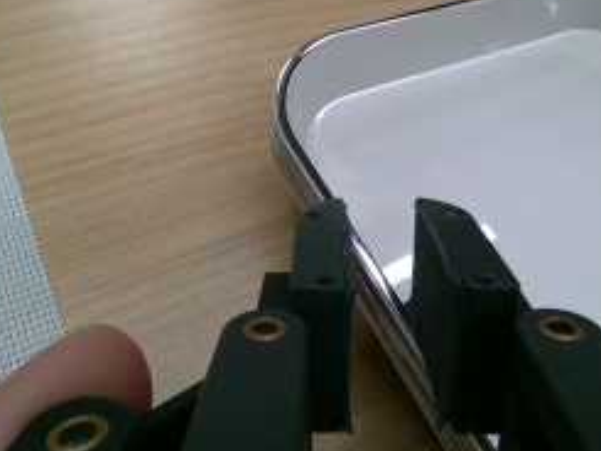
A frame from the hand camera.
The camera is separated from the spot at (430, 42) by sixteen centimetres.
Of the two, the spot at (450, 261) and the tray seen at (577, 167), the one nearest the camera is the spot at (450, 261).
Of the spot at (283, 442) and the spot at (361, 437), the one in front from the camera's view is the spot at (283, 442).
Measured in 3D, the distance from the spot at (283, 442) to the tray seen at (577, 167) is fifteen centimetres.
